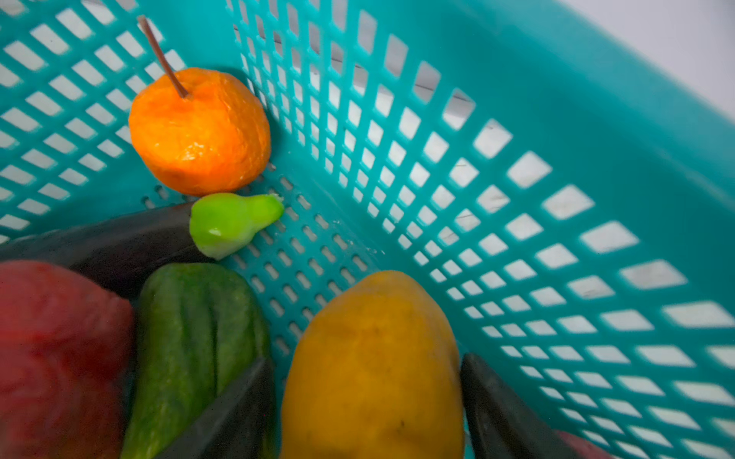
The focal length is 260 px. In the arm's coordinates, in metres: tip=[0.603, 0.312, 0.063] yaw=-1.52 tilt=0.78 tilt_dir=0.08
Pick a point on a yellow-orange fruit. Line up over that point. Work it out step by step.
Yellow-orange fruit: pixel (369, 337)
Spot straight below the gripper: (360, 369)
Gap right in the picture ≈ 0.003 m
Gap up in the picture ≈ 0.013 m
Picture right, in the arm's axes = (cos(yaw), sin(yaw)) = (cos(-1.52), sin(-1.52)) = (0.051, -0.999)
Picture up, in the arm's axes = (-sin(yaw), cos(yaw)) = (0.999, 0.051)
Move = gap right × picture right + gap up × picture up = 0.003 × (0.051, -0.999) + 0.013 × (0.999, 0.051) = (0.013, -0.002) m
Target = tip + move = (0.603, 0.312) + (0.013, -0.002) = (0.616, 0.310) m
Length of the move = √(0.013² + (-0.002)²) = 0.013 m
Already lined up (within 0.02 m)? 0.013 < 0.02, so yes
